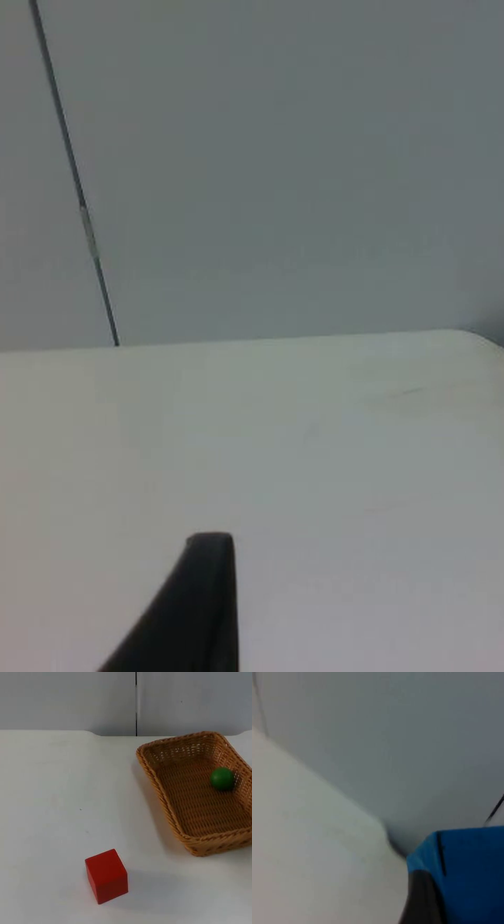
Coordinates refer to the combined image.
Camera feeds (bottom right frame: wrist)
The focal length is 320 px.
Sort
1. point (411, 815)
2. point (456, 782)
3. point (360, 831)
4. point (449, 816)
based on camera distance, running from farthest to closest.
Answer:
point (360, 831) > point (411, 815) > point (449, 816) > point (456, 782)

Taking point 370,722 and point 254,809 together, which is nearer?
point 370,722

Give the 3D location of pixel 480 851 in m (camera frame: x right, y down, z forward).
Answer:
(0.030, 0.016, 0.094)

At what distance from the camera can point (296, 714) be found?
18.50 inches

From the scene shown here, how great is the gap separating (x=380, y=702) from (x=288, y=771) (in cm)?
26.1

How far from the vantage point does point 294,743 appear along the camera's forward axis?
1.742 feet

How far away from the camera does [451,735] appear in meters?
0.309

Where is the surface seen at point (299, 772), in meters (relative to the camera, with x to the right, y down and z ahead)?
(-0.134, -0.043, 0.548)

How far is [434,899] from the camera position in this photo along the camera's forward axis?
3.48 inches

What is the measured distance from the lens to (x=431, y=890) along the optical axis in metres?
0.095

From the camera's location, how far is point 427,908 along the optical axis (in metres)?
0.084

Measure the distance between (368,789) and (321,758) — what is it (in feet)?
0.314

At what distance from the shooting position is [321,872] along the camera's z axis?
1.454ft

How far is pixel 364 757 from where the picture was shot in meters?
0.426

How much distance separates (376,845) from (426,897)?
0.390 m

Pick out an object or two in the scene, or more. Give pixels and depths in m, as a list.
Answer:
- blue block (486, 872): 0.091 m

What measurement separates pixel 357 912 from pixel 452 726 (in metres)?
0.263

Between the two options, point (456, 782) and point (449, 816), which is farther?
point (449, 816)
